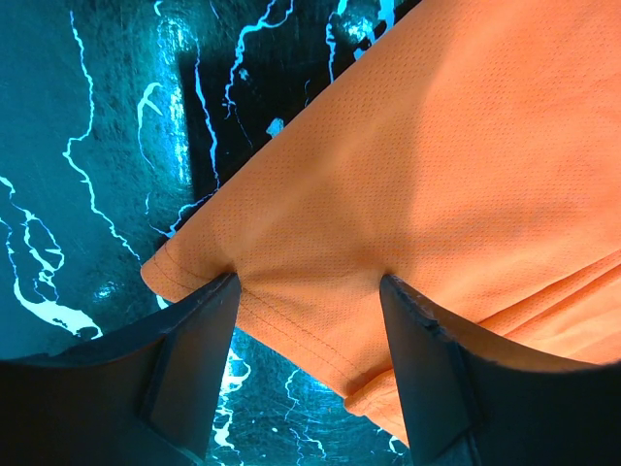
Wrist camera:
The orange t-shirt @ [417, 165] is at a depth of 0.13 m.
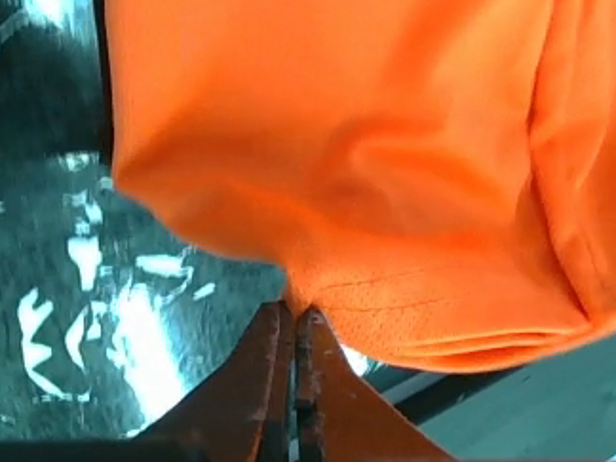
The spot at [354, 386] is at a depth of 0.10 m.
